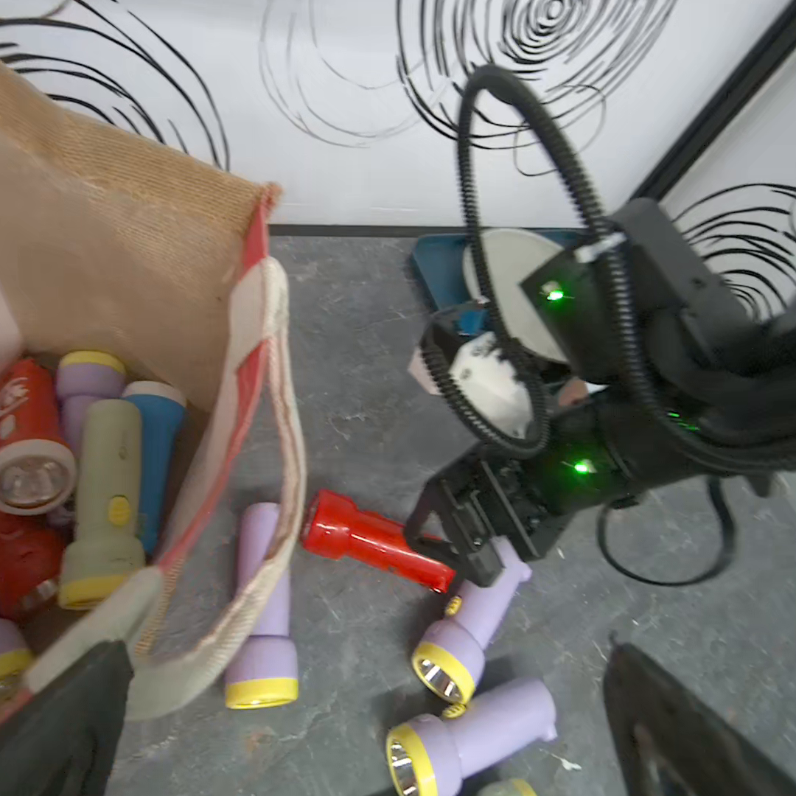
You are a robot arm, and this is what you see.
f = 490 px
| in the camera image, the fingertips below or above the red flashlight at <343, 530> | below |
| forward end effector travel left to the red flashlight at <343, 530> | 21.7 cm |
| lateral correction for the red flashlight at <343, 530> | left |
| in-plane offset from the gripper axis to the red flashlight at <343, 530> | 1.6 cm to the left and 17.0 cm down |
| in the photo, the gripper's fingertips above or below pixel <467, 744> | above |
